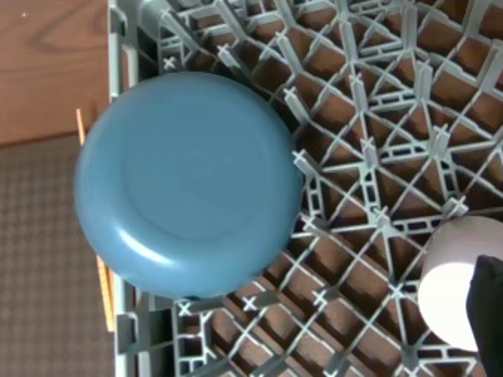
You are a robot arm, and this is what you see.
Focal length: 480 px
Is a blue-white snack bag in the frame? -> No.
Where in the image do you see the plate, and how far from the camera (in cm)? -> (x=185, y=187), 37.9 cm
